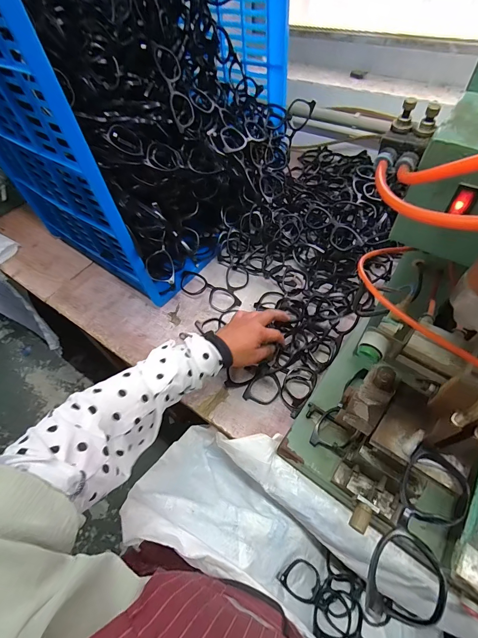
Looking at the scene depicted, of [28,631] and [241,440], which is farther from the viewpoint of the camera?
[241,440]

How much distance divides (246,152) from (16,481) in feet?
2.029

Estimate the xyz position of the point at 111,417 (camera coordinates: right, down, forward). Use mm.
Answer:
(-141, 109, 335)

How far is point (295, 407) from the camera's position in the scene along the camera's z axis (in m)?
0.486

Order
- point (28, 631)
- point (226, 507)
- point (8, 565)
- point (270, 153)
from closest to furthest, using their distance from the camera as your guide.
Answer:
point (28, 631) < point (8, 565) < point (226, 507) < point (270, 153)

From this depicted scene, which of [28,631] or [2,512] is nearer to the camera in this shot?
[28,631]

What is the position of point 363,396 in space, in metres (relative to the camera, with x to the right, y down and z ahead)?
(0.125, 0.078, 0.305)

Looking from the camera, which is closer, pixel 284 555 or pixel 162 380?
pixel 162 380

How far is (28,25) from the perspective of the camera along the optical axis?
272 millimetres

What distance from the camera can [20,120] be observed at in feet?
1.370

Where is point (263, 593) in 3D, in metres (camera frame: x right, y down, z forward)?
(0.032, 0.351, 0.389)

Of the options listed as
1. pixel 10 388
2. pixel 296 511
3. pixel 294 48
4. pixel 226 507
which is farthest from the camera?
pixel 10 388

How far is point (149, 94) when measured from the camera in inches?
20.70

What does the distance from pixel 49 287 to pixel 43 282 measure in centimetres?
2.7

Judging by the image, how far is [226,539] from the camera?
1.470ft

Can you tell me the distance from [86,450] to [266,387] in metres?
0.292

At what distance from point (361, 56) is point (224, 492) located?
3.434ft

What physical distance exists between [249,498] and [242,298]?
1.164ft

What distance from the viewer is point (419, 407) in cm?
30.4

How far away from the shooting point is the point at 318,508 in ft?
1.352

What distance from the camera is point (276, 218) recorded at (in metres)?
0.667

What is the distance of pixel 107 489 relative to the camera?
0.317 meters

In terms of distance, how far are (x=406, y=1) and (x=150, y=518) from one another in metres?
1.243
